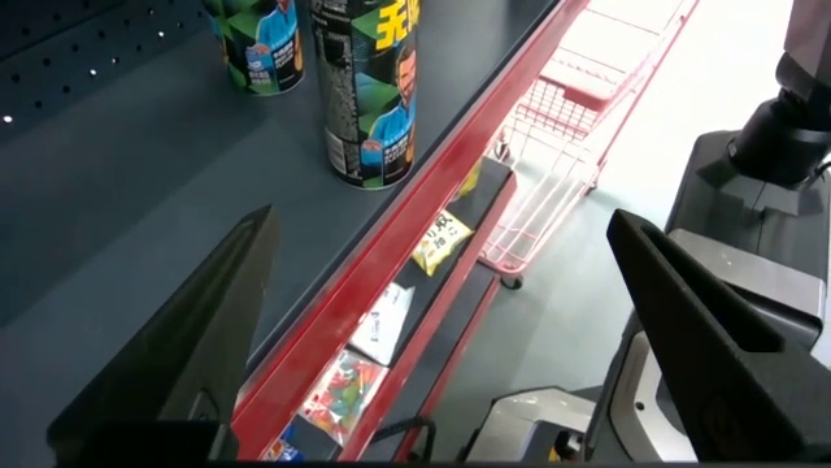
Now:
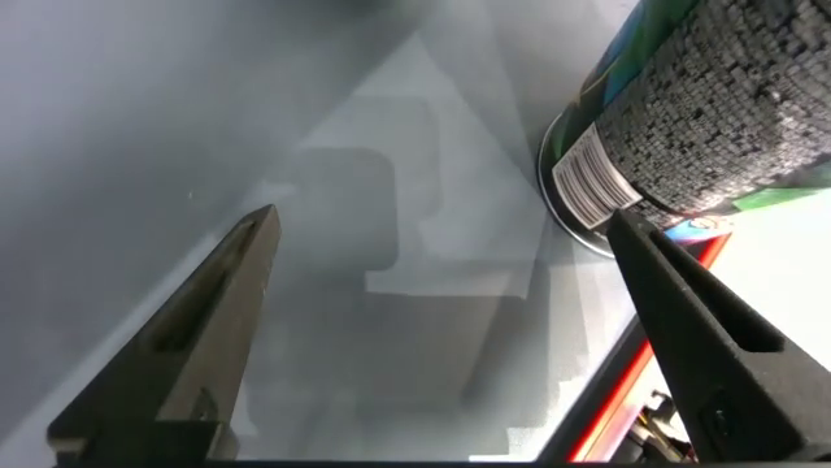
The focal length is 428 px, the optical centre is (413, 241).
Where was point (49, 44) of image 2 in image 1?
[92, 126]
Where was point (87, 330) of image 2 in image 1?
[106, 236]
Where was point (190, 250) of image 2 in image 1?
[163, 199]
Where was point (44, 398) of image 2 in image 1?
[81, 266]
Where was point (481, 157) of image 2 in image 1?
[314, 150]
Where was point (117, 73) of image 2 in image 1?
[128, 134]
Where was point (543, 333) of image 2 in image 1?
[342, 211]
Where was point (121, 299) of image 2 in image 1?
[125, 222]
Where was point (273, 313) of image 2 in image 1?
[206, 219]
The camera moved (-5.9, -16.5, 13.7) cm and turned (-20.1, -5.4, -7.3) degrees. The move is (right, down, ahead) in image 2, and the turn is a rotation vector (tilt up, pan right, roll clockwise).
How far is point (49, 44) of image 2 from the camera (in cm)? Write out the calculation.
Same point in image 1: (92, 126)
Lens distortion: small
With the camera's turn undone = (92, 126) rotated by (20.1, 5.4, 7.3) degrees = (127, -90)
Disparity in y = -90 - 44 = -134 px
Pixels from centre = -90 - 241 = -331 px
Depth = (focal length * move down - pixels from centre * move ahead) / disparity = (428 * (-16.5) - (-331) * 13.7) / (-134) = (-7062 - (-4534.7)) / (-134) = -2527.3 / (-134) = 18.9 cm
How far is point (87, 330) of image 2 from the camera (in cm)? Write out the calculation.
Same point in image 1: (106, 236)
Lens distortion: small
With the camera's turn undone = (106, 236) rotated by (20.1, 5.4, 7.3) degrees = (154, 46)
Disparity in y = 46 - 330 = -284 px
Pixels from centre = 46 - 241 = -195 px
Depth = (focal length * move down - pixels from centre * move ahead) / disparity = (428 * (-16.5) - (-195) * 13.7) / (-284) = (-7062 - (-2671.5)) / (-284) = -4390.5 / (-284) = 15.5 cm
